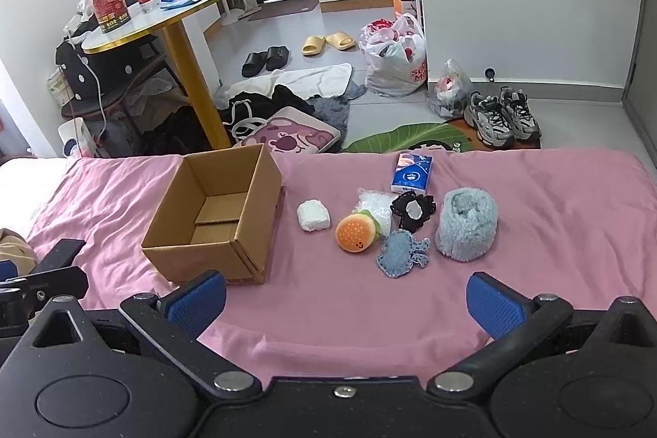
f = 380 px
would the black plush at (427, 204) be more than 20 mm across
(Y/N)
Y.
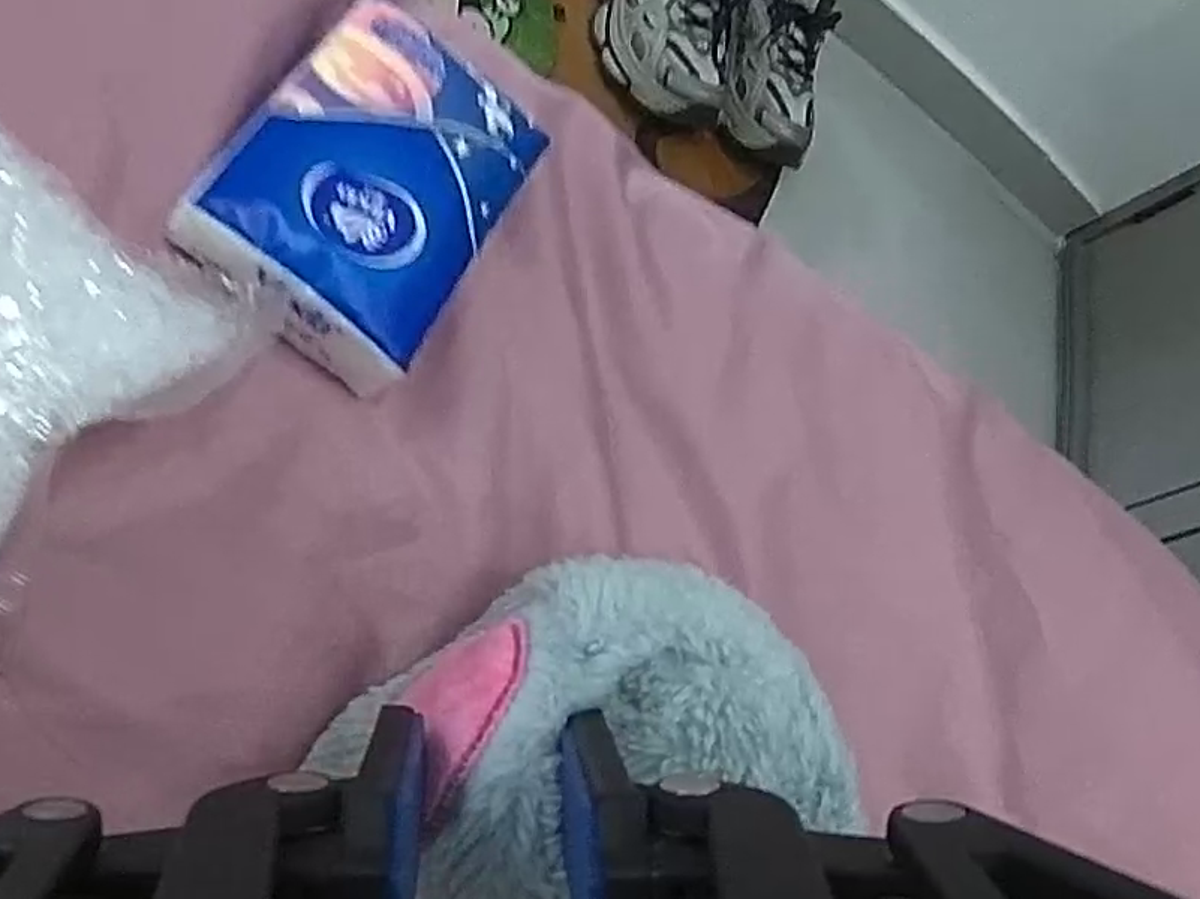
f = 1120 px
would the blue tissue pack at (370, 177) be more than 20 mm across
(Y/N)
Y.
